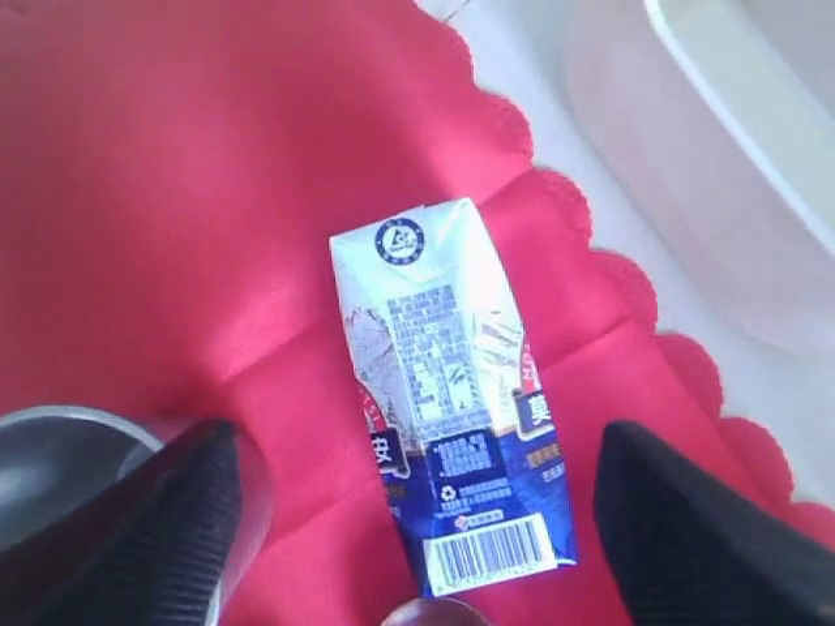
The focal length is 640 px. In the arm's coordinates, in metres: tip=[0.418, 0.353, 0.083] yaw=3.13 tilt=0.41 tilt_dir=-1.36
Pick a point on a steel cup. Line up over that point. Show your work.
Steel cup: pixel (59, 450)
Going straight down, the gripper lands at: (435, 424)
Error right in the image ≈ -0.115 m
Error up in the image ≈ -0.013 m
Image right, in the arm's axes = (cos(yaw), sin(yaw)) = (cos(3.13), sin(3.13)) = (-1.000, 0.012)
Image up, in the arm's axes = (-sin(yaw), cos(yaw)) = (-0.012, -1.000)
Move = error right × image right + error up × image up = -0.115 × (-1.000, 0.012) + (-0.013) × (-0.012, -1.000) = (0.115, 0.012) m
New position = tip + move = (0.418, 0.353) + (0.115, 0.012) = (0.533, 0.365) m
Length of the move = √(0.115² + 0.012²) = 0.116 m
Lined up already (within 0.02 m)? 0.116 ≥ 0.02, so no
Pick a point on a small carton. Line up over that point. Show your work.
Small carton: pixel (449, 464)
Going straight down, the gripper lands at: (435, 424)
Error right in the image ≈ 0.004 m
Error up in the image ≈ -0.010 m
Image right, in the arm's axes = (cos(yaw), sin(yaw)) = (cos(3.13), sin(3.13)) = (-1.000, 0.012)
Image up, in the arm's axes = (-sin(yaw), cos(yaw)) = (-0.012, -1.000)
Move = error right × image right + error up × image up = 0.004 × (-1.000, 0.012) + (-0.010) × (-0.012, -1.000) = (-0.004, 0.010) m
New position = tip + move = (0.418, 0.353) + (-0.004, 0.010) = (0.414, 0.363) m
Length of the move = √((-0.004)² + 0.010²) = 0.011 m
Lined up already (within 0.02 m)? 0.011 < 0.02, so yes
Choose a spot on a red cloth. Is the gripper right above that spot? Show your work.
Red cloth: pixel (157, 210)
Going straight down, the gripper lands at: (435, 424)
Error right in the image ≈ -0.101 m
Error up in the image ≈ 0.064 m
Image right, in the arm's axes = (cos(yaw), sin(yaw)) = (cos(3.13), sin(3.13)) = (-1.000, 0.012)
Image up, in the arm's axes = (-sin(yaw), cos(yaw)) = (-0.012, -1.000)
Move = error right × image right + error up × image up = -0.101 × (-1.000, 0.012) + 0.064 × (-0.012, -1.000) = (0.100, -0.065) m
New position = tip + move = (0.418, 0.353) + (0.100, -0.065) = (0.518, 0.288) m
Length of the move = √(0.100² + (-0.065)²) = 0.119 m
Lined up (within 0.02 m)? 0.119 ≥ 0.02, so no
